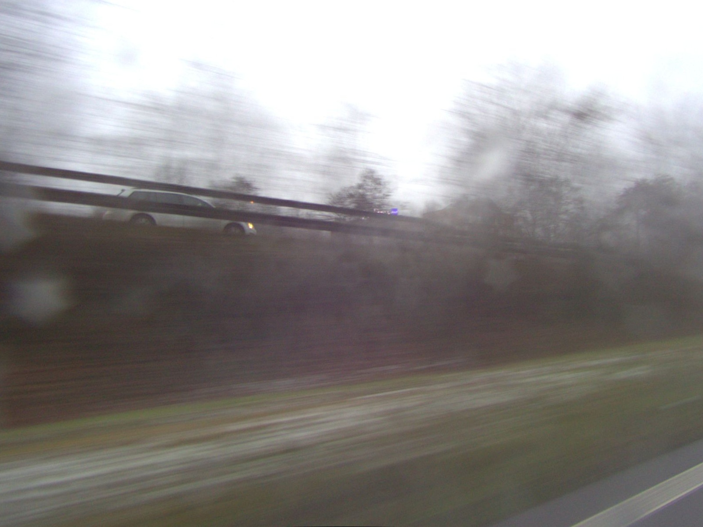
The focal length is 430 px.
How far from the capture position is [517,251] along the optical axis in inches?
495

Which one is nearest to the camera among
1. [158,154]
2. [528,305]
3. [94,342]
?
[94,342]

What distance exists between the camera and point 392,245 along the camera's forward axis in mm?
10759

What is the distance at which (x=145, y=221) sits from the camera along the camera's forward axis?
694 cm

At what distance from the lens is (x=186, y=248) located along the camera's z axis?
357 inches

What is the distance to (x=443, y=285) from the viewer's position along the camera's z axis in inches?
454

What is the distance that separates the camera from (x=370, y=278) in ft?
35.6

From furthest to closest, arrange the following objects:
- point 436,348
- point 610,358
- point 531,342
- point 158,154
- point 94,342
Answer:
point 531,342 > point 436,348 > point 158,154 > point 610,358 > point 94,342

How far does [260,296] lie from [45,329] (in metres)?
3.69

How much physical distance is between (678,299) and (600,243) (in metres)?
4.80

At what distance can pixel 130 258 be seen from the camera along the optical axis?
7981 mm

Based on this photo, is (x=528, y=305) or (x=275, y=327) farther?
(x=528, y=305)

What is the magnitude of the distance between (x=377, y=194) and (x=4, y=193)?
7.12 meters

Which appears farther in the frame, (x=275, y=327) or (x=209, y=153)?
(x=275, y=327)

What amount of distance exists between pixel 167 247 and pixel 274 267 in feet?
7.04

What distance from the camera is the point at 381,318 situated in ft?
32.5

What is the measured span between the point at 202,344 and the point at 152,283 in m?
1.79

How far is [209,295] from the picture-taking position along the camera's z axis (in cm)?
856

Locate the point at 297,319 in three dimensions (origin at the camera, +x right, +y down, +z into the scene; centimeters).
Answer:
(-111, 112, 888)

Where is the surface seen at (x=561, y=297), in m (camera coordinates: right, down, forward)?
(6.22, 0.96, 12.93)

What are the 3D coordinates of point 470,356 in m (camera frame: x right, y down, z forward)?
(2.43, 1.83, 8.90)

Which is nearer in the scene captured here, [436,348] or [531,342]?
[436,348]

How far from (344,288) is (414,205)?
2585 mm
